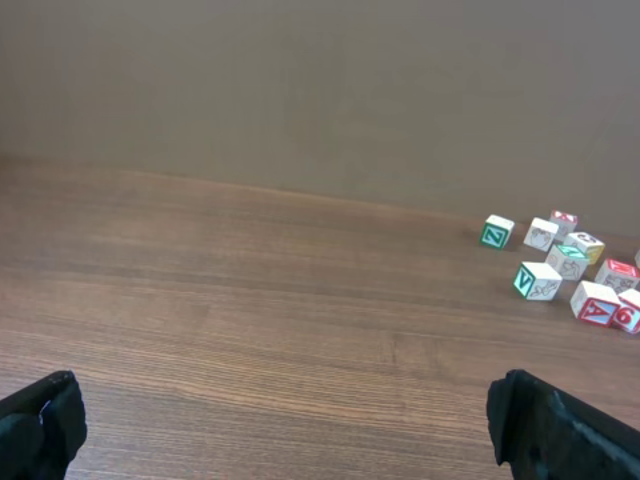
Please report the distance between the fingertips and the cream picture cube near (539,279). roughly 424 mm
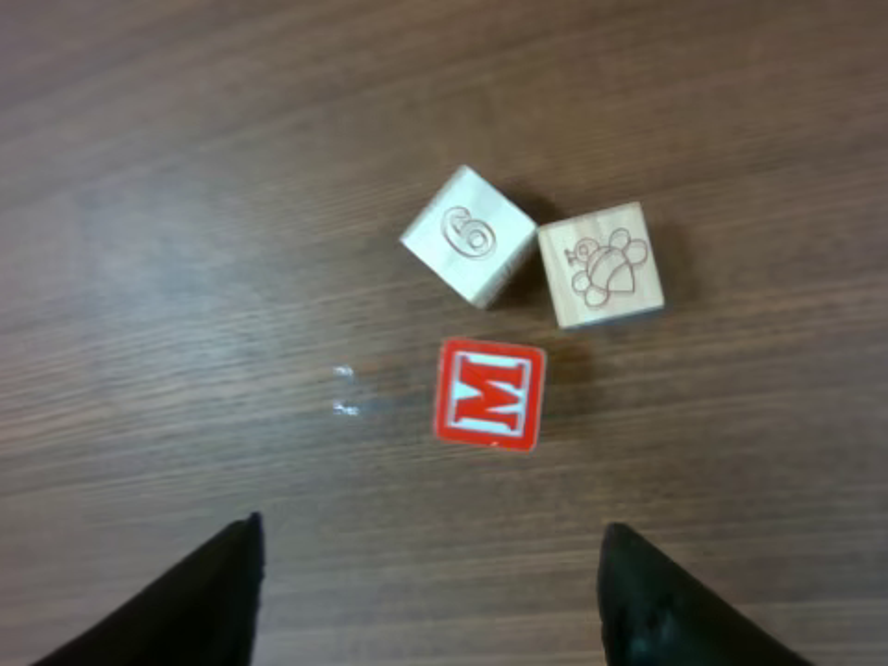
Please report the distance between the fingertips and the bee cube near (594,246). roughly 107 mm
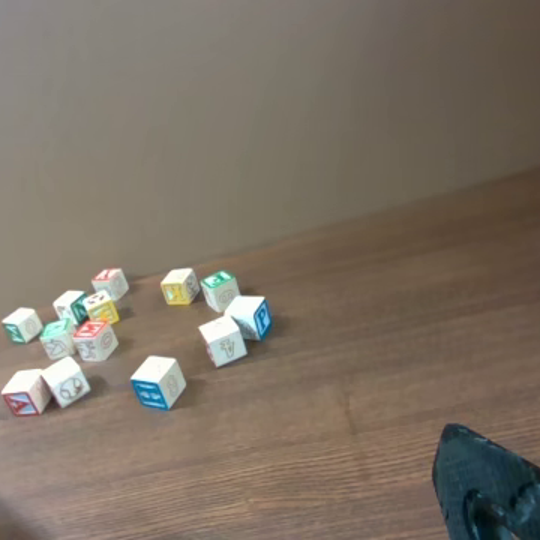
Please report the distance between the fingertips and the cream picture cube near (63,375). roughly 367 mm
